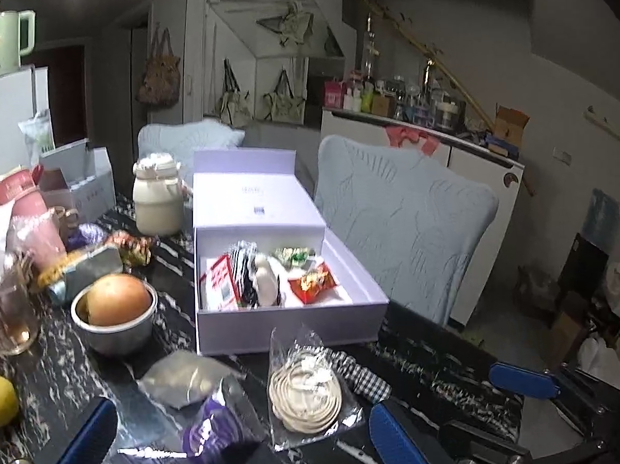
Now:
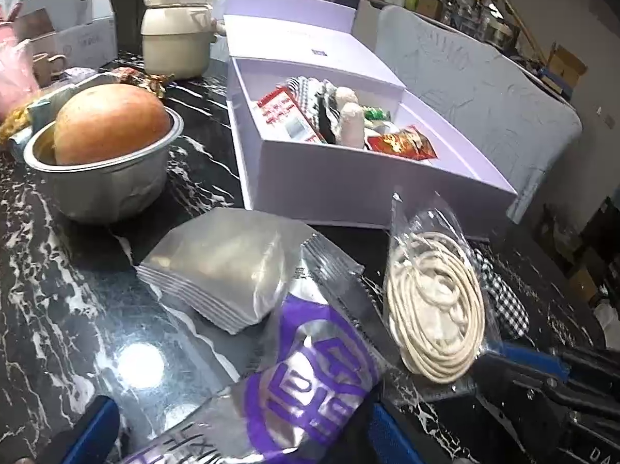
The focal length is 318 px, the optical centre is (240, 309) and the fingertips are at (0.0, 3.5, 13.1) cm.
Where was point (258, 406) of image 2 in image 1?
[188, 438]
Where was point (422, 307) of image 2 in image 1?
[292, 393]
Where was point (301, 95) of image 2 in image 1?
[234, 261]
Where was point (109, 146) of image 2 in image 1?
[119, 318]
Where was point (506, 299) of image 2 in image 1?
[364, 381]
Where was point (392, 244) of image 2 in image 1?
[273, 363]
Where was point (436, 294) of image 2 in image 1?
[303, 385]
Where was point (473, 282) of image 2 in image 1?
[331, 375]
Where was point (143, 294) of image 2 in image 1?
[140, 394]
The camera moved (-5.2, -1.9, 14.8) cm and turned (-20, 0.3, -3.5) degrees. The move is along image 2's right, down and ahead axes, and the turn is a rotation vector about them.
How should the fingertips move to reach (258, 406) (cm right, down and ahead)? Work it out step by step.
Match in image 1: (188, 438)
Lens distortion: too large to triangulate
Depth by eye ≈ 9.3 cm
Right of the camera ≈ 0.5 cm
Down from the camera ≈ 3.0 cm
Offset = (right, down, depth) - fingertips = (0.5, 3.0, 9.3) - (0.0, 3.5, 13.1) = (0.5, -0.5, -3.8) cm
Between the fingers? maybe
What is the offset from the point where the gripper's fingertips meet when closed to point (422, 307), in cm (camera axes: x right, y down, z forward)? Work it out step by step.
Match in image 1: (292, 393)
Lens distortion: too large to triangulate
Depth by eye ≈ 14.5 cm
Right of the camera ≈ 9.4 cm
Down from the camera ≈ -0.1 cm
Offset = (right, down, depth) - fingertips = (9.4, -0.1, 14.5) - (0.0, 3.5, 13.1) = (9.4, -3.6, 1.4) cm
Between the fingers? no
